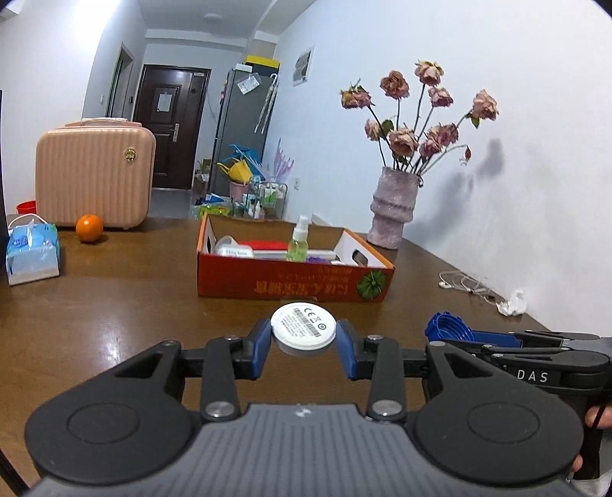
Out of the red cardboard box seen at column 291, row 282 and the round white disc seen at column 303, row 326, which one is the farther away? Reply in plain English. Answer: Looks like the red cardboard box.
Out of point column 185, row 294 and the pink suitcase seen at column 94, row 174, which one is the farther away? Reply in plain English. Answer: Looks like the pink suitcase seen at column 94, row 174.
Out of the green spray bottle seen at column 297, row 245 and point column 279, row 172, which one is the farther away? Reply in plain English. Answer: Looks like point column 279, row 172.
Out of point column 318, row 320 and point column 298, row 67, which one is the farther away? Reply in plain English. Answer: Looks like point column 298, row 67.
